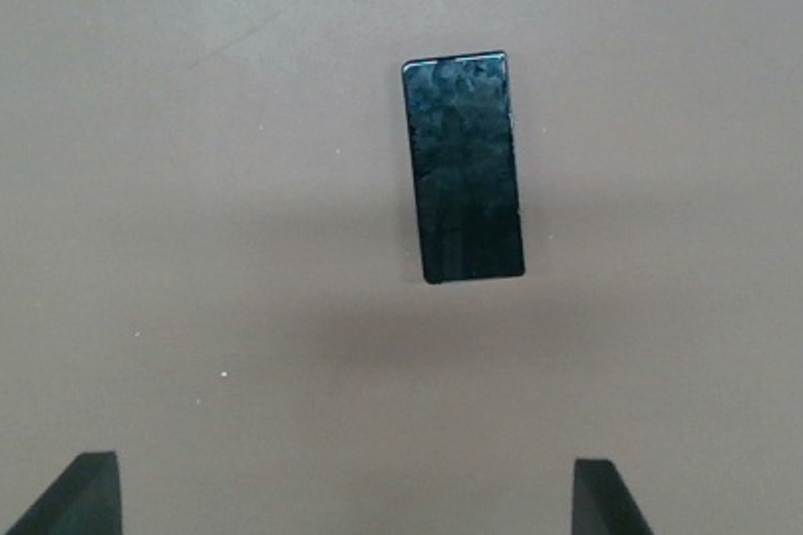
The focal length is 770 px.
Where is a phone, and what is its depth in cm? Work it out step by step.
Position in the image: (454, 94)
Edge pixels: (453, 55), (475, 279)
Span in the image = √((475 - 453)² + (279 - 55)²) = 225 px
Real span ≈ 15.6 cm
Depth = focal length × real span / span in the image = 770 × 15.6 / 225 = 53.4 cm
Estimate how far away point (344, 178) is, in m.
0.54
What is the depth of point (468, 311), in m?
0.56
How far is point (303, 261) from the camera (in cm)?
54.9
